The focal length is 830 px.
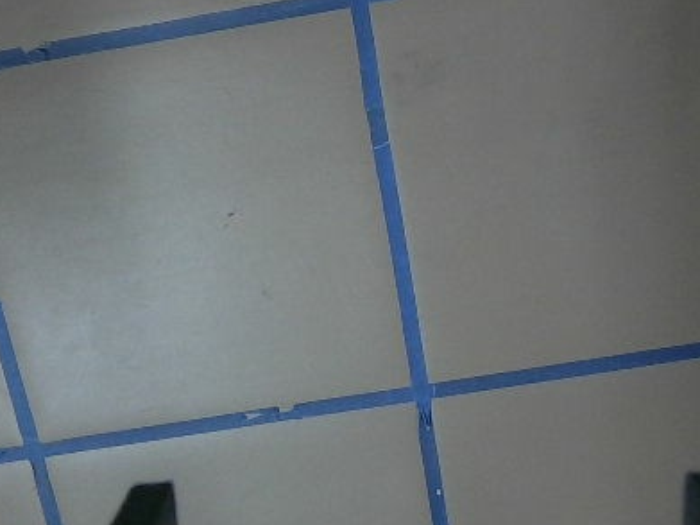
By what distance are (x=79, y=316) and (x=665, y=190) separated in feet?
1.169

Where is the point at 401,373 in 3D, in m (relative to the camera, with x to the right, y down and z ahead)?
(0.032, 0.068, 0.518)

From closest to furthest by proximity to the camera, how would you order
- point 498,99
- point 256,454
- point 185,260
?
point 498,99 → point 185,260 → point 256,454

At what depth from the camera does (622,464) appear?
0.532m

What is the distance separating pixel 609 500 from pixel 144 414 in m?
0.299

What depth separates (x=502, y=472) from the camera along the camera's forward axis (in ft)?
1.758

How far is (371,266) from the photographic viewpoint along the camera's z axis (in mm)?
498

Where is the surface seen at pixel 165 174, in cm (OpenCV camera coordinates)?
(-10.8, -5.1, 48.5)

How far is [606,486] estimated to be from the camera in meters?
0.537

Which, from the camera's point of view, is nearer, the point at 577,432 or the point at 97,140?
the point at 97,140

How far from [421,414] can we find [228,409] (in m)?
0.120

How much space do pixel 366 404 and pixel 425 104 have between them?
0.619 feet

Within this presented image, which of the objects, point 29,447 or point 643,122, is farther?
point 29,447

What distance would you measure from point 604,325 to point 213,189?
0.247 metres

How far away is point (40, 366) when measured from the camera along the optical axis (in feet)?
1.717

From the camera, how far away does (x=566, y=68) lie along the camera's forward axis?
18.11 inches

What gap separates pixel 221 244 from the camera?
0.497m

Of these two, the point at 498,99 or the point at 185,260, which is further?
the point at 185,260

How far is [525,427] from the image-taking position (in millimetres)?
526

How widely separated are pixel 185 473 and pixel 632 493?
0.284 m

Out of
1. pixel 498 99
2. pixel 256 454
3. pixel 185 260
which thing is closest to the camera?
pixel 498 99

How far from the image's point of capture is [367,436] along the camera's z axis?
1.743ft

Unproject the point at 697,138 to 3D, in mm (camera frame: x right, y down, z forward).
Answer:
(199, -71, 470)
